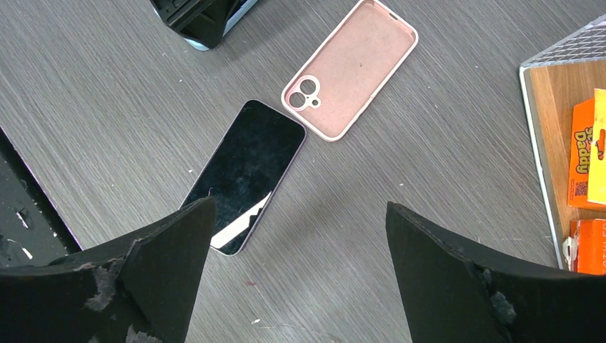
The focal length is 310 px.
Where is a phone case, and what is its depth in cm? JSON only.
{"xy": [356, 60], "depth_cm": 32.1}
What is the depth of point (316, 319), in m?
0.295
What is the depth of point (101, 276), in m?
0.068
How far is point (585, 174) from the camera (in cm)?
28.5
